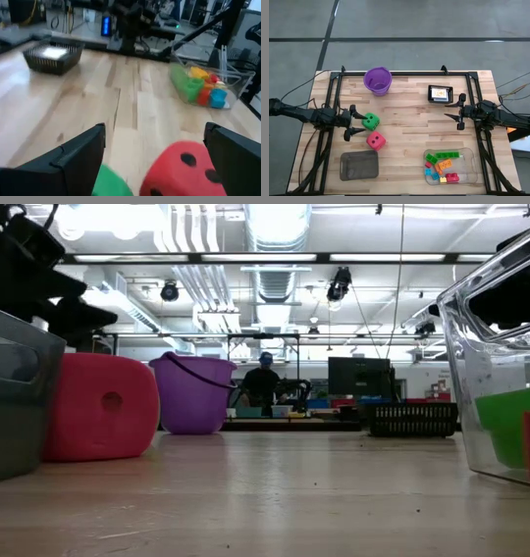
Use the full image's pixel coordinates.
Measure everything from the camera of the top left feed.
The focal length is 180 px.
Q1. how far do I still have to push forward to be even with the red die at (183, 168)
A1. Along the gripper's pointing direction, the red die at (183, 168) lies ahead of the fingertips by 4.3 cm.

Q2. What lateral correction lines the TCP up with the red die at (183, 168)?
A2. Lining my fingers up with the red die at (183, 168) takes a sideways move of 3.2 cm to the right.

